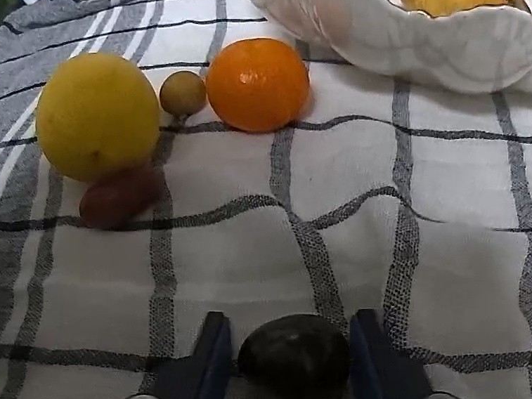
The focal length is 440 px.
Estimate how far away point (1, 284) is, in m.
0.15
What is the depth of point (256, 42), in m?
0.18
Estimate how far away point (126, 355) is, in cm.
12.7
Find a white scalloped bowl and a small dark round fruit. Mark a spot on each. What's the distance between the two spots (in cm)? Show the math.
White scalloped bowl: pixel (479, 50), depth: about 15.1 cm
Small dark round fruit: pixel (296, 355), depth: about 10.4 cm
Offset across the image: about 12.3 cm
Depth offset = 15.1 - 10.4 = 4.7 cm
Total distance = sqrt(offset across the image^2 + depth offset^2) = sqrt(12.3^2 + 4.7^2) = 13.2 cm
